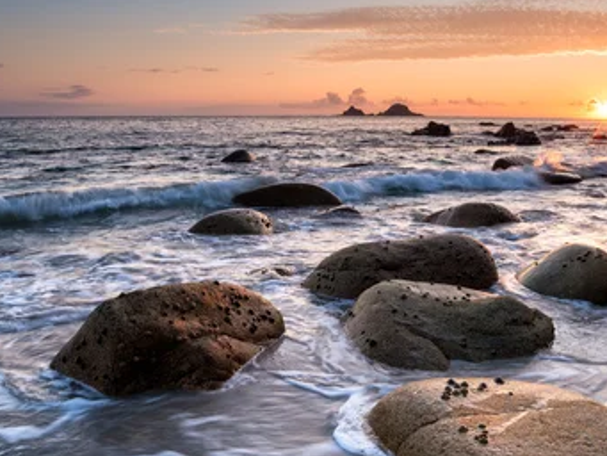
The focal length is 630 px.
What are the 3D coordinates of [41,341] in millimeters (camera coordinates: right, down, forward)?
(-2135, 944, 5561)

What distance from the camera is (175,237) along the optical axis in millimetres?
10395

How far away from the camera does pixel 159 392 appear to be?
443 centimetres

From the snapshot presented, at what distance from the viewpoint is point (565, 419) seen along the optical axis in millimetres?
2949

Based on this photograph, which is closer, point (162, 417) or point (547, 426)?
point (547, 426)

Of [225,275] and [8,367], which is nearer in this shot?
[8,367]

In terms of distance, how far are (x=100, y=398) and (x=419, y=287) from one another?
2589mm

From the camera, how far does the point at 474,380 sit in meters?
3.54

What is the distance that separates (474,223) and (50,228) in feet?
24.8

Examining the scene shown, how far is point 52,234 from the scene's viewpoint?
11.5 metres

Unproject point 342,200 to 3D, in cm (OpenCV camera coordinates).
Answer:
(99, -67, 1553)

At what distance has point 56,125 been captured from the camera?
62626 mm

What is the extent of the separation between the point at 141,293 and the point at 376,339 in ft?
5.85

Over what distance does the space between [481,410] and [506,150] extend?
3304 centimetres

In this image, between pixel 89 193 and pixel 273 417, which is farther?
pixel 89 193

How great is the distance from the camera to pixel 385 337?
4758 mm

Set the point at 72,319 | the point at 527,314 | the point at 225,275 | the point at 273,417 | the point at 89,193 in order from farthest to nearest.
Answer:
the point at 89,193 > the point at 225,275 > the point at 72,319 > the point at 527,314 > the point at 273,417

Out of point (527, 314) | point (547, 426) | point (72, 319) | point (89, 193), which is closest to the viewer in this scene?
point (547, 426)

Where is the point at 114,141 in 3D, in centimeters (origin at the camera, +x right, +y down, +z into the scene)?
(-1009, -466, 3639)

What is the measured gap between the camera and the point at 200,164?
912 inches

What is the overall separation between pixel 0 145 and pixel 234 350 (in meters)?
32.0

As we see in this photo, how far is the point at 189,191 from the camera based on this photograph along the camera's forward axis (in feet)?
51.4

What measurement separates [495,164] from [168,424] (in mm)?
19502
